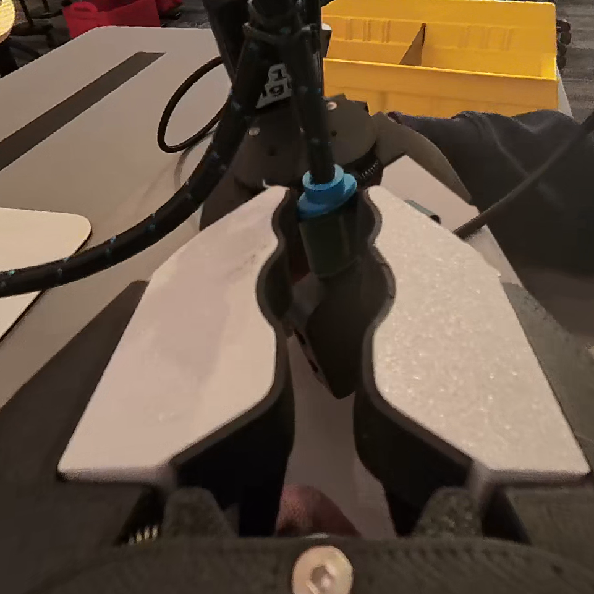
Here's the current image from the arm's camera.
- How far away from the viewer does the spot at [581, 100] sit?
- Maybe 2.019 m.
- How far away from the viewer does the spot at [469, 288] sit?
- Maybe 0.090 m.
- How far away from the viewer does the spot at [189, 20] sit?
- Maybe 3.107 m.
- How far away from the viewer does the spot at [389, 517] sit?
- Maybe 0.253 m.
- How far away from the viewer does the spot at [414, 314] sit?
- Maybe 0.086 m.
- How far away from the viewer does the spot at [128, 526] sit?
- Maybe 0.063 m.
